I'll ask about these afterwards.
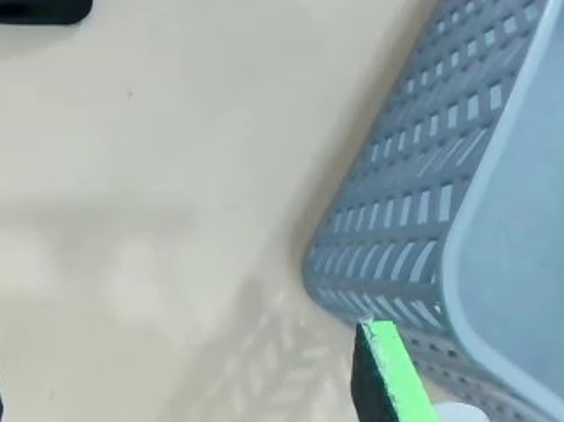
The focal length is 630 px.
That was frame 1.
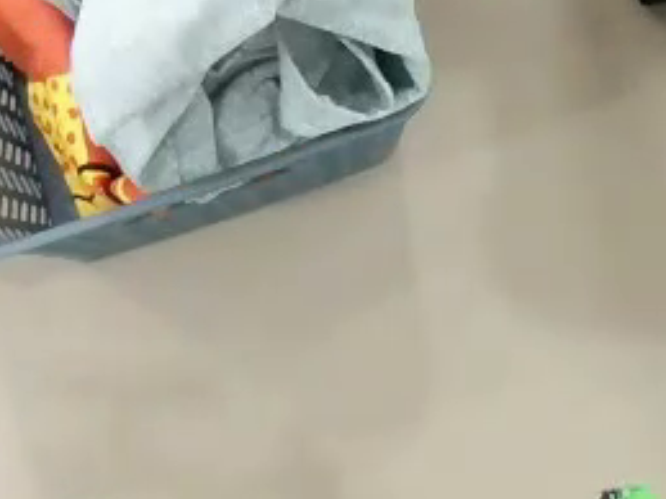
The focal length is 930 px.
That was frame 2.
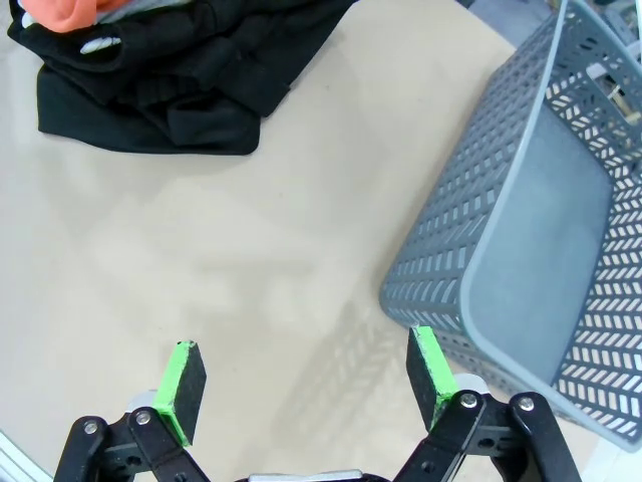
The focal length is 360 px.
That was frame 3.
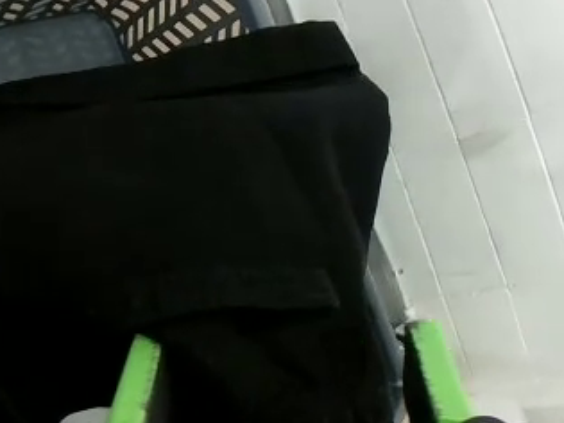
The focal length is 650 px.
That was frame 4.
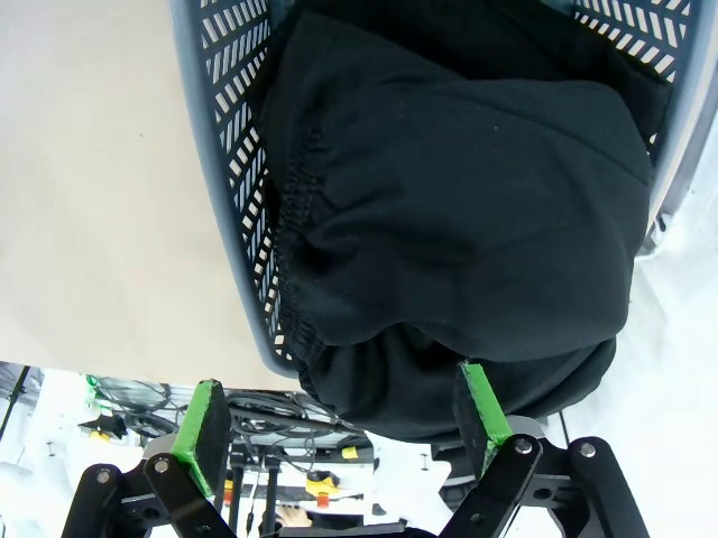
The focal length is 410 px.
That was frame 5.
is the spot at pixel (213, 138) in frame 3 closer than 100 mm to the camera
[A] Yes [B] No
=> B
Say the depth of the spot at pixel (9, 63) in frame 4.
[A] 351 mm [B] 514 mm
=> A
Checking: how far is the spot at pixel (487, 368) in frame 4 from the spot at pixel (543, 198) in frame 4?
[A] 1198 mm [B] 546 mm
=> B
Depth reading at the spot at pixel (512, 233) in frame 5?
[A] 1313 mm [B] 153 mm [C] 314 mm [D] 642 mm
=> B
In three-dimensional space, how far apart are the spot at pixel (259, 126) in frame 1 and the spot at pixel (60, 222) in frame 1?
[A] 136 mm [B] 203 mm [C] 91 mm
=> C
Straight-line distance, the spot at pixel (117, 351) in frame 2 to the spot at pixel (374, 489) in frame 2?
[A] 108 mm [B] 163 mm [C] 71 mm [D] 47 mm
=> B
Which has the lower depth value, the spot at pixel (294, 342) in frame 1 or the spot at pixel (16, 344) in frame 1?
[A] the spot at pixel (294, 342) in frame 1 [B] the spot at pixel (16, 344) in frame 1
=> B
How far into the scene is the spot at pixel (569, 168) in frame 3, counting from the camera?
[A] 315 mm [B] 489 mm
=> A
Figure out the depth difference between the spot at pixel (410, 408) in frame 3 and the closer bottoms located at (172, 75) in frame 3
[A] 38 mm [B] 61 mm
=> B
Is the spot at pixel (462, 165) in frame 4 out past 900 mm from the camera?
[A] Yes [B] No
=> A
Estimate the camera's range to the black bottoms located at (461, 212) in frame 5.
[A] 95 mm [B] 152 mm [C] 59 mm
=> B
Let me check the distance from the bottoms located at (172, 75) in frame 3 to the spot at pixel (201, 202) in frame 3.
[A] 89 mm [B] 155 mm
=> A
